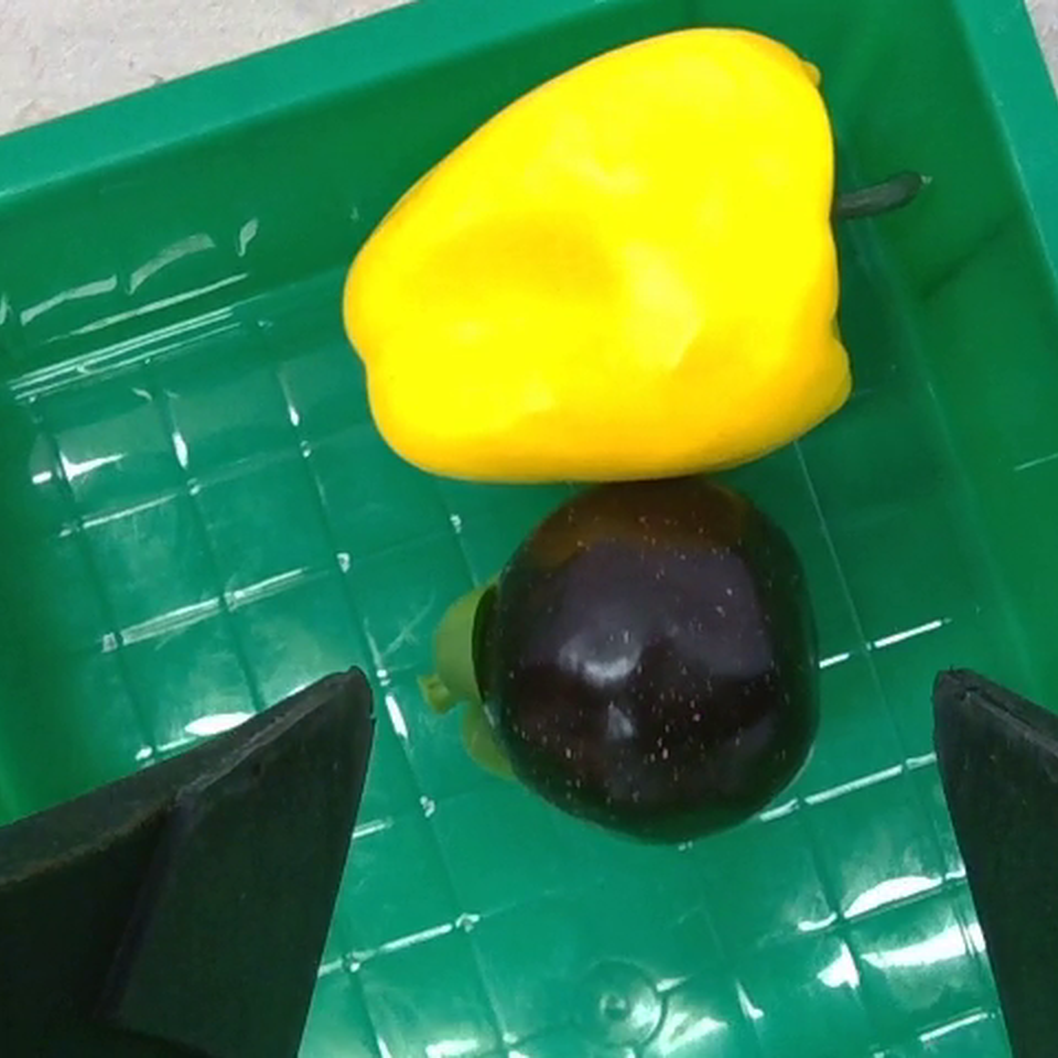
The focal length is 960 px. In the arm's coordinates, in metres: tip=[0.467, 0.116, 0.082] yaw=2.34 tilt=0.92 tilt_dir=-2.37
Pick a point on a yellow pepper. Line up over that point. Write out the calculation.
Yellow pepper: at (591, 287)
Spot straight below the gripper: (653, 711)
Offset right in the image ≈ -0.010 m
Offset up in the image ≈ 0.065 m
Image right, in the arm's axes = (cos(yaw), sin(yaw)) = (cos(2.34), sin(2.34)) = (-0.696, 0.718)
Image up, in the arm's axes = (-sin(yaw), cos(yaw)) = (-0.718, -0.696)
Move = offset right * image right + offset up * image up = -0.010 * (-0.696, 0.718) + 0.065 * (-0.718, -0.696) = (-0.040, -0.052) m
Goal = tip + move = (0.467, 0.116) + (-0.040, -0.052) = (0.427, 0.064) m
Length of the move = sqrt((-0.040)^2 + (-0.052)^2) = 0.066 m
Lined up before moving (within 0.02 m)? 0.066 >= 0.02, so no
